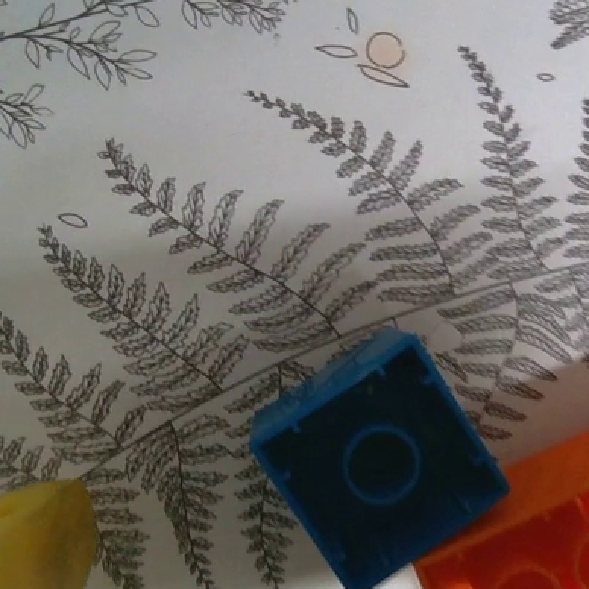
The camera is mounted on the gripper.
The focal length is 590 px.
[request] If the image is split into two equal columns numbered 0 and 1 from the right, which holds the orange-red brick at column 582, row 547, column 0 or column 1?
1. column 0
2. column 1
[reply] 1
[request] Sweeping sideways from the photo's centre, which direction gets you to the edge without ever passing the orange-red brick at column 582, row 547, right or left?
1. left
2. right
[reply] 1
